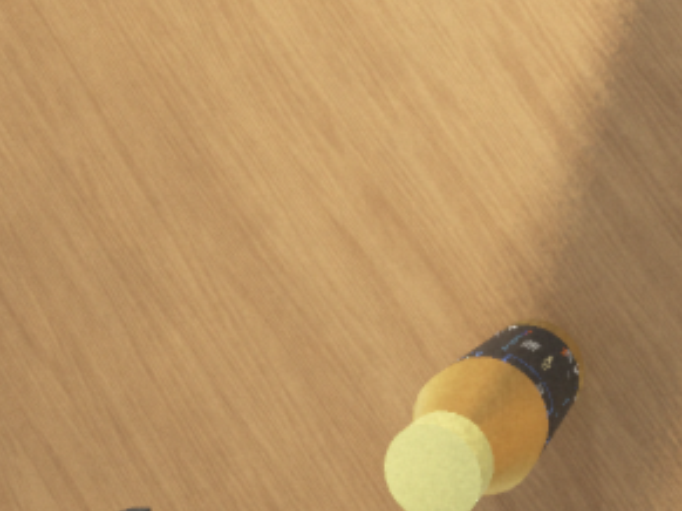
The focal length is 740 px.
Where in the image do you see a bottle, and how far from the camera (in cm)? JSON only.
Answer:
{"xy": [483, 420], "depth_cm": 22.4}

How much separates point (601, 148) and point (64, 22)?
0.306 metres

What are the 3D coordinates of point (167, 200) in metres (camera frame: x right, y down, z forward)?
(-0.093, -0.030, 0.418)

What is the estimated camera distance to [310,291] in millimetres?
382

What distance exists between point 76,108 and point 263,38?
128 millimetres

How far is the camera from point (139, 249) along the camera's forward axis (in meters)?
0.430

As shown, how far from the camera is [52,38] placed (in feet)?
1.458

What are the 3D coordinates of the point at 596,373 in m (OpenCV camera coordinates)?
(0.114, 0.053, 0.318)

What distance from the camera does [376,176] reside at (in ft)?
1.180

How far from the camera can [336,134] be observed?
368mm

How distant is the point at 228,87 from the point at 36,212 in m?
0.152

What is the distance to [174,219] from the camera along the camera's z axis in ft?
1.369

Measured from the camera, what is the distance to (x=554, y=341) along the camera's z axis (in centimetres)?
30.2

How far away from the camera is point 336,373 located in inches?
14.95
